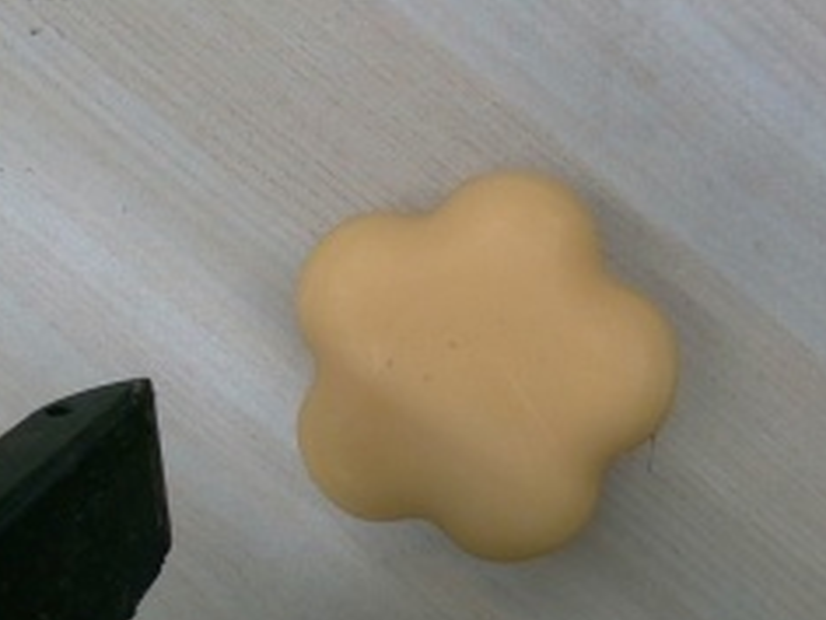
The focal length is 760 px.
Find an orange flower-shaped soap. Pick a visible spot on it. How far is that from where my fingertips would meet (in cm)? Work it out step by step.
Where the fingertips would meet: pixel (524, 401), depth ≈ 11.2 cm
Orange flower-shaped soap: pixel (495, 352), depth ≈ 11.8 cm
Ahead = object depth - fingertip depth = 11.8 - 11.2 = 0.6 cm
Right of the fingertips ≈ -0.4 cm
Down from the fingertips ≈ -0.7 cm
Distance = √(ahead² + right² + down²) = √(0.6² + (-0.4)² + (-0.7)²) = 1.0 cm
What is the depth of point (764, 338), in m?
0.150
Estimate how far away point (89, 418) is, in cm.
7.8
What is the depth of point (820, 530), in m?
0.153
